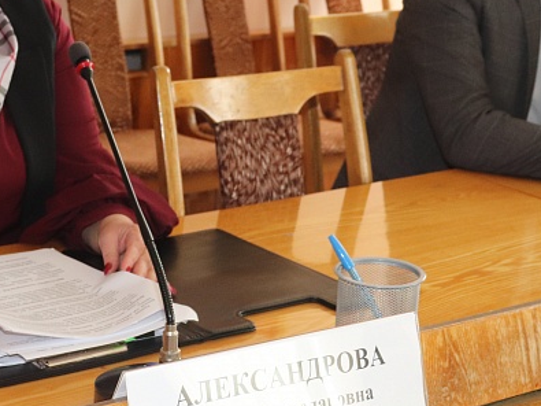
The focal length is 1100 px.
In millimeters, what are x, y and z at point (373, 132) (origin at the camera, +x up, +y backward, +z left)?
(155, -2426, -224)

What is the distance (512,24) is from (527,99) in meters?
0.17

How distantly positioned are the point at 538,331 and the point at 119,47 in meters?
2.74

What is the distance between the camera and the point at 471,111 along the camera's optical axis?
2.11 m

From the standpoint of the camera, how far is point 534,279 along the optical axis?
1.51 m

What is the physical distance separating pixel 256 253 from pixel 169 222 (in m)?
0.16

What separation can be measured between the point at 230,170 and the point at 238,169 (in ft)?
0.06

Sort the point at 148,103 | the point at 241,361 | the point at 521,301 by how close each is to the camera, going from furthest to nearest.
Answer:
the point at 148,103 → the point at 521,301 → the point at 241,361

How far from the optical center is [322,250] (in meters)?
1.60

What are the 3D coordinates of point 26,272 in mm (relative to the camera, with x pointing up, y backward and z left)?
(-91, -1422, 317)

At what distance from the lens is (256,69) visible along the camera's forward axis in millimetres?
4198

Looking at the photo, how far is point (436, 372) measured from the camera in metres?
1.03

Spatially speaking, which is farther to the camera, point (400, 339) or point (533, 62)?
point (533, 62)

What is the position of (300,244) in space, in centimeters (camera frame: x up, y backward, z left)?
(-6, -163, -4)

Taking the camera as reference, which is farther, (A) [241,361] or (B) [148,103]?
(B) [148,103]

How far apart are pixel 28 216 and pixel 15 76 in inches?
8.8

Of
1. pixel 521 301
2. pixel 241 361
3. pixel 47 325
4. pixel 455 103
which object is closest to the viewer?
pixel 241 361

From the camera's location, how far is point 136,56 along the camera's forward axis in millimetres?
3929

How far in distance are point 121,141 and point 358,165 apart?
1.43 meters

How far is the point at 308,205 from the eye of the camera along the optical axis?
1.85 m

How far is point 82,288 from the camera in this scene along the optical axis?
1.36m

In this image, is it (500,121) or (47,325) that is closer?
(47,325)

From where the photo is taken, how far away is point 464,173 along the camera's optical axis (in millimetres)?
2111
